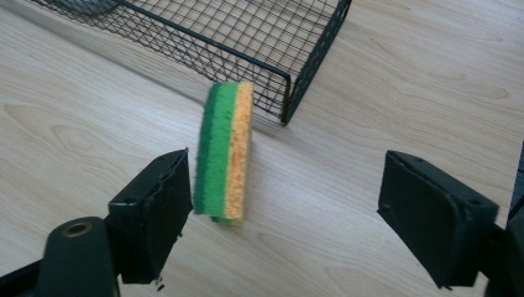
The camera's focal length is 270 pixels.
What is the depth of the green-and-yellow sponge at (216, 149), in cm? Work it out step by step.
Physical size ≈ 2.6 cm
Edges: (197, 148), (248, 153)
Apparent size = √((248 − 197)² + (153 − 148)²) = 51 px
Depth = focal length × physical size ÷ apparent size = 270 × 2.6 ÷ 51 = 13.8 cm
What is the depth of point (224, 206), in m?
0.134
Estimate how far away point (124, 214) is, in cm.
6.4
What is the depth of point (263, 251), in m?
0.214
